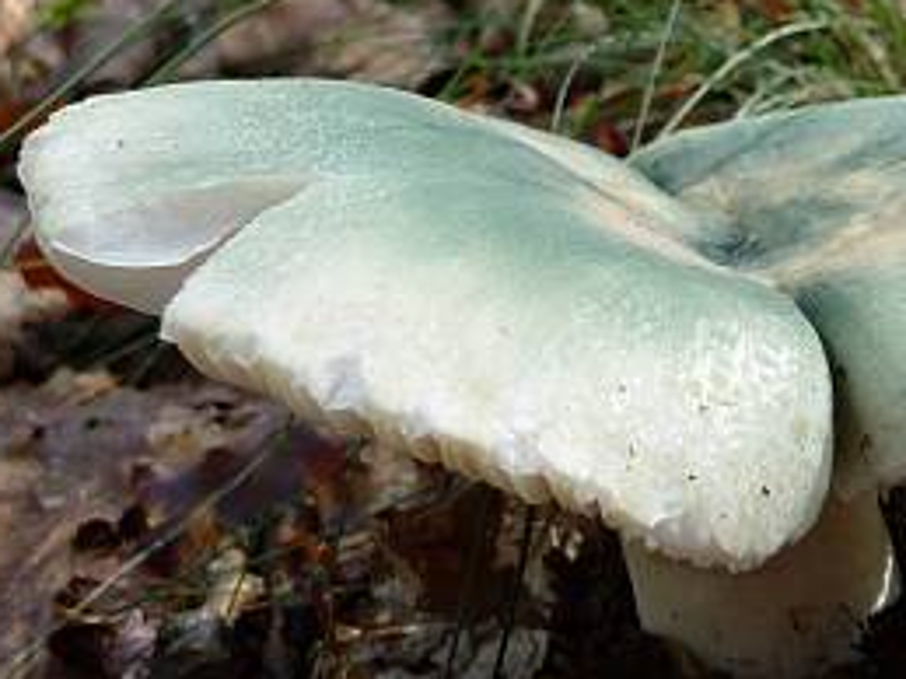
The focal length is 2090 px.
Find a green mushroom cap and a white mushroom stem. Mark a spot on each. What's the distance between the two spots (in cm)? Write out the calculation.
Green mushroom cap: at (715, 292), depth ≈ 15.1 cm
White mushroom stem: at (774, 600), depth ≈ 17.7 cm
Offset across the image ≈ 2.6 cm
Depth offset = 17.7 − 15.1 = 2.6 cm
Total distance = √(offset across the image² + depth offset²) = √(2.6² + 2.6²) = 3.7 cm
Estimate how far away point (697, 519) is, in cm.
13.8
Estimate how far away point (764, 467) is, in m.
0.142
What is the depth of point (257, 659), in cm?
19.6
